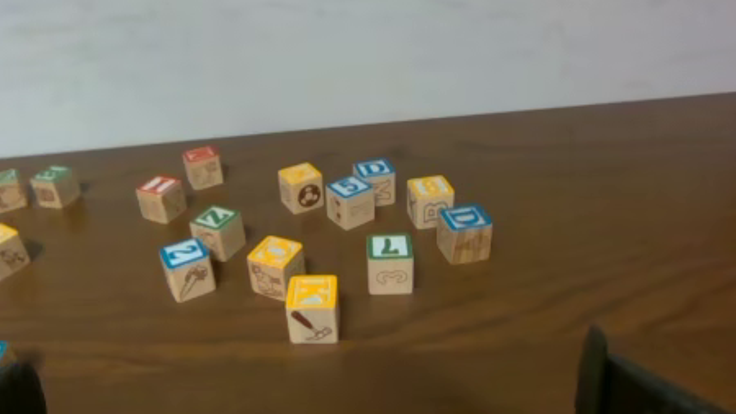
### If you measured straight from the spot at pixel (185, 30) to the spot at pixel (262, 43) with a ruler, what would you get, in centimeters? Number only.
8.3

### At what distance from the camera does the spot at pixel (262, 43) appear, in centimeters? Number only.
56.7

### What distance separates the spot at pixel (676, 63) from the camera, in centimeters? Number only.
65.7

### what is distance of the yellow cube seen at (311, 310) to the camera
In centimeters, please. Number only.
31.5

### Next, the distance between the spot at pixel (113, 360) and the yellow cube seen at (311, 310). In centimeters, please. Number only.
13.3

